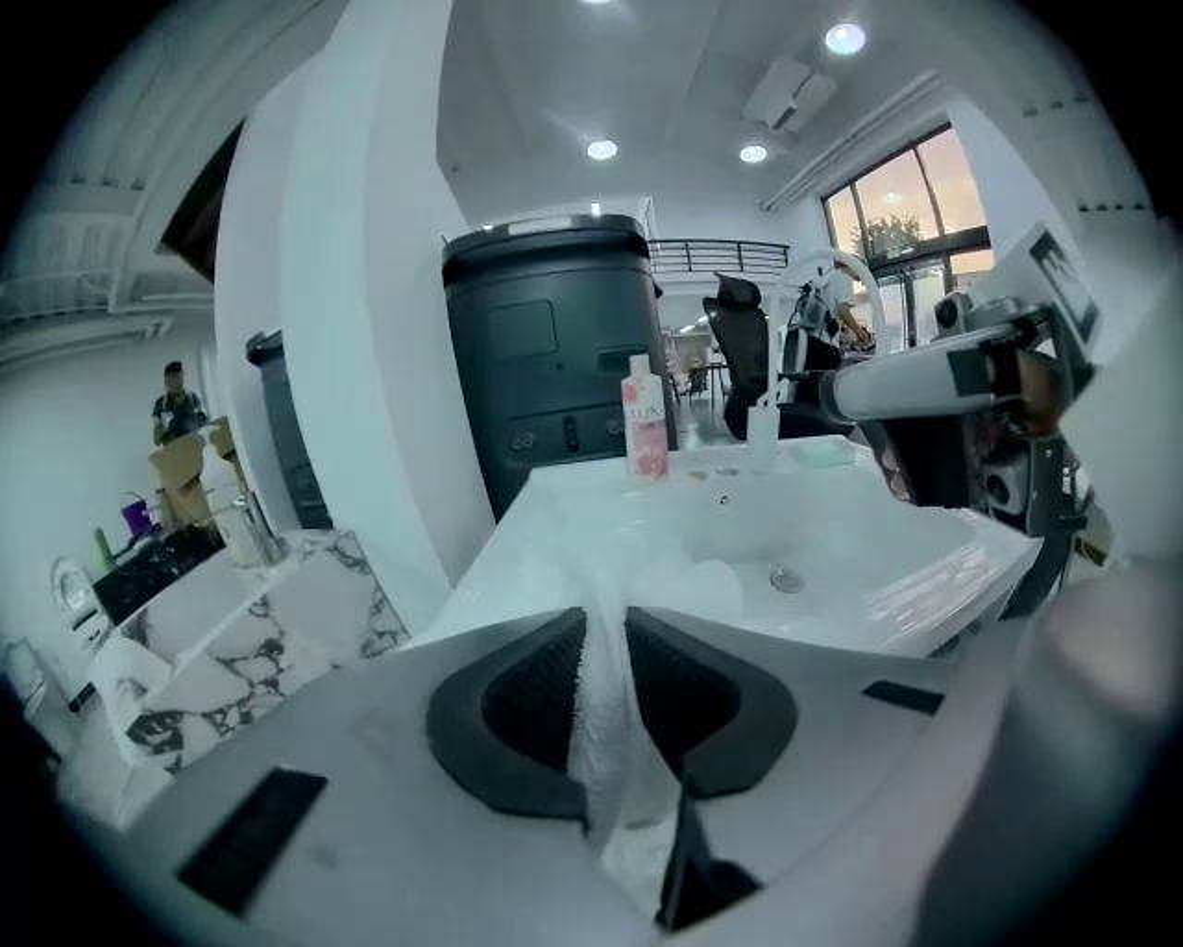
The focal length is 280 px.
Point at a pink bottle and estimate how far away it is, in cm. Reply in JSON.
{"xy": [642, 396], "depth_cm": 43.2}
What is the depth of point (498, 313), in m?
0.56
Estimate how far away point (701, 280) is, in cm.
493.1
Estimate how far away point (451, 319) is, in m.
0.57
